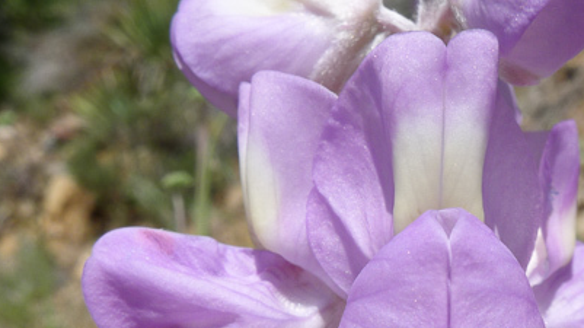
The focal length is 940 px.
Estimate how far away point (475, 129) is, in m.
0.044
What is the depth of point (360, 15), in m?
0.051
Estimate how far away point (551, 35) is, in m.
0.046
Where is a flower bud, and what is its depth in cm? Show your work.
Position in the image: (277, 32)
Edge pixels: (172, 47), (408, 21)
Size in the image = sqrt((408 - 172)^2 + (47 - 21)^2) = 237 px
Actual size ≈ 1.3 cm
Depth = focal length * actual size / size in the image = 940 * 1.3 / 237 = 5.2 cm
